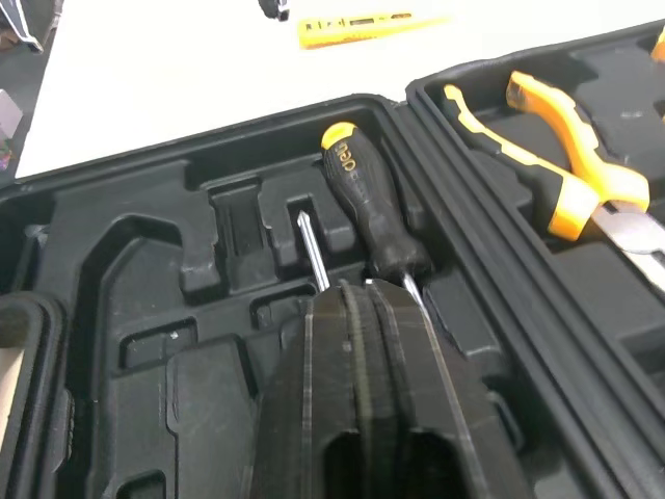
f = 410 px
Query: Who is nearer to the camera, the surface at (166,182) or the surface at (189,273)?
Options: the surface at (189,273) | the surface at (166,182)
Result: the surface at (189,273)
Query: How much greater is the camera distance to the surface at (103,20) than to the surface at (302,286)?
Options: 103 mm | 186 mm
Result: 186 mm
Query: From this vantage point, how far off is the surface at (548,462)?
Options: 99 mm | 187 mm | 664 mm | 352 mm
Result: 99 mm
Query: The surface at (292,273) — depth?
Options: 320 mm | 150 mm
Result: 150 mm
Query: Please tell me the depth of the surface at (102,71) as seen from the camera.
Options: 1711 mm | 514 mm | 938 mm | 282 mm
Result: 282 mm
